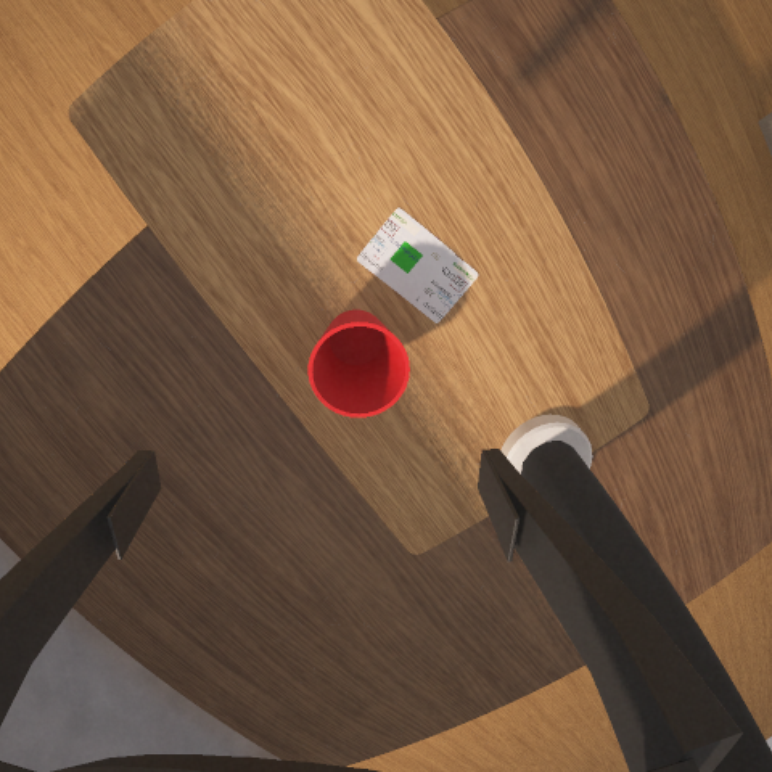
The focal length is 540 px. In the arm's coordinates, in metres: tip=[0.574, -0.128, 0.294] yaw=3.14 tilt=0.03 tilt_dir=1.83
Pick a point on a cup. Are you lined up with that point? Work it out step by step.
Cup: at (357, 365)
Spot straight below the gripper: (330, 293)
Gap right in the image: about 0.021 m
Gap up in the image: about -0.060 m
Image right, in the arm's axes = (cos(yaw), sin(yaw)) = (cos(3.14), sin(3.14)) = (-1.000, 0.002)
Image up, in the arm's axes = (-sin(yaw), cos(yaw)) = (-0.002, -1.000)
Move = gap right * image right + gap up * image up = 0.021 * (-1.000, 0.002) + (-0.060) * (-0.002, -1.000) = (-0.021, 0.060) m
Target = tip + move = (0.574, -0.128) + (-0.021, 0.060) = (0.553, -0.068) m
Distance to move = sqrt((-0.021)^2 + 0.060^2) = 0.064 m
Lined up (within 0.02 m)? 0.064 >= 0.02, so no
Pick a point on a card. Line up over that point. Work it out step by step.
Card: at (417, 266)
Spot straight below the gripper: (330, 293)
Gap right in the image: about 0.069 m
Gap up in the image: about 0.022 m
Image right, in the arm's axes = (cos(yaw), sin(yaw)) = (cos(3.14), sin(3.14)) = (-1.000, 0.002)
Image up, in the arm's axes = (-sin(yaw), cos(yaw)) = (-0.002, -1.000)
Move = gap right * image right + gap up * image up = 0.069 * (-1.000, 0.002) + 0.022 * (-0.002, -1.000) = (-0.069, -0.022) m
Target = tip + move = (0.574, -0.128) + (-0.069, -0.022) = (0.505, -0.150) m
Distance to move = sqrt((-0.069)^2 + (-0.022)^2) = 0.072 m
Lined up to begin with (within 0.02 m)? 0.072 >= 0.02, so no
